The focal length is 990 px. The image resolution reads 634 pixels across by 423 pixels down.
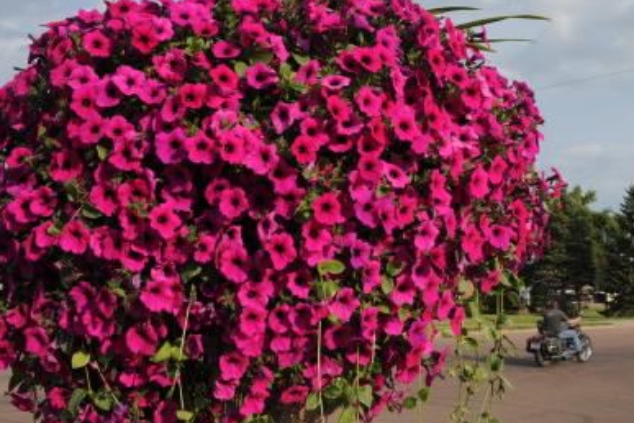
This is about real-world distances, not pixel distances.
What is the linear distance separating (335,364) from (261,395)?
8.8 inches

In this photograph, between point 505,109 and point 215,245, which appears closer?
point 215,245

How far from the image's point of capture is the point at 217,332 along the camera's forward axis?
2827 millimetres

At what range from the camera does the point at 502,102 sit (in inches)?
126

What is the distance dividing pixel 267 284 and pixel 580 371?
16.6 metres

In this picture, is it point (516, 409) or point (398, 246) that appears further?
point (516, 409)

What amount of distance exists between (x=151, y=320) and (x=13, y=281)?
1.60ft

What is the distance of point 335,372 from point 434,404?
11.1 m

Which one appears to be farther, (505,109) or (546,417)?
(546,417)

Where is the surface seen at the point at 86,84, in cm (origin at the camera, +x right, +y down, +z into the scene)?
(-63, -35, 274)

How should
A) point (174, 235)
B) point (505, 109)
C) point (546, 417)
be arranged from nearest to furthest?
point (174, 235), point (505, 109), point (546, 417)

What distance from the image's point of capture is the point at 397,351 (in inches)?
120

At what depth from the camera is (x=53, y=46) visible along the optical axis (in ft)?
9.51

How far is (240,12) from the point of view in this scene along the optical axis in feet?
9.38

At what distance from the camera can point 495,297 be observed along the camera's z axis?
3411 millimetres

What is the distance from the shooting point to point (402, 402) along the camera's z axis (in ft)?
11.0

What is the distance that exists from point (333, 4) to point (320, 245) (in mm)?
855

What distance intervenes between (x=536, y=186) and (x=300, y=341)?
1.15 metres

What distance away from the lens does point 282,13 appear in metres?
2.95

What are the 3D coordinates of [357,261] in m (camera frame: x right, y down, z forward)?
(0.11, 0.13, 2.69)

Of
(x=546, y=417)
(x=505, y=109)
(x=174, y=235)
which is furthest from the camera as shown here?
(x=546, y=417)

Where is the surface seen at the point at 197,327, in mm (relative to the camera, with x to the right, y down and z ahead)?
(-329, 318, 2787)

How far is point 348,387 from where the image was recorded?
2.90m
